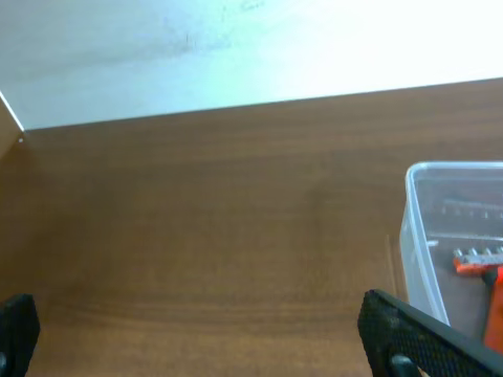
Check whether the container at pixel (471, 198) lies right of the TCP. (yes/no)

yes

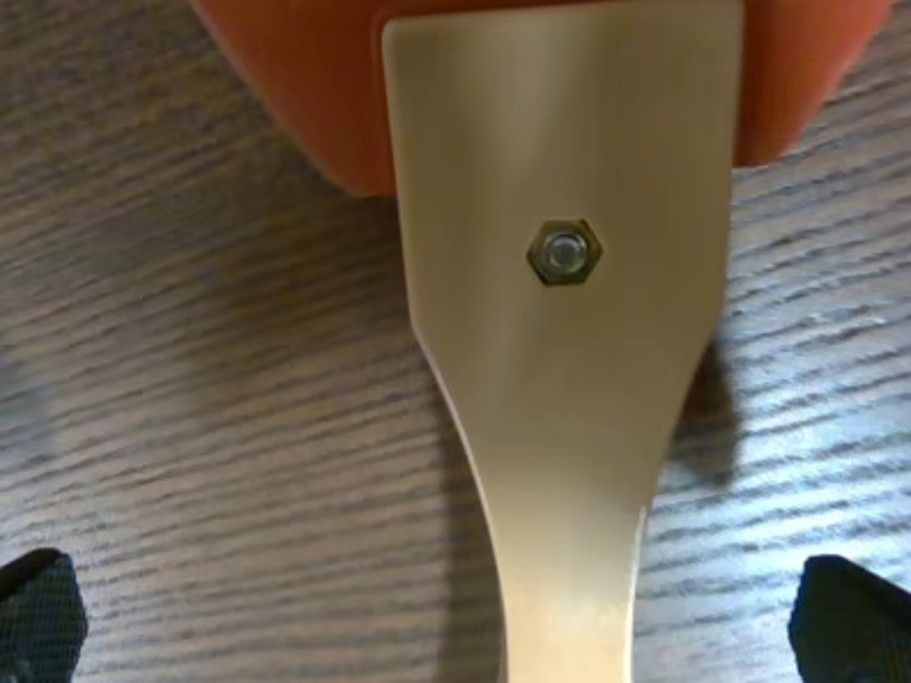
Check whether the wooden handle lies right of the TCP. (yes/no)

yes

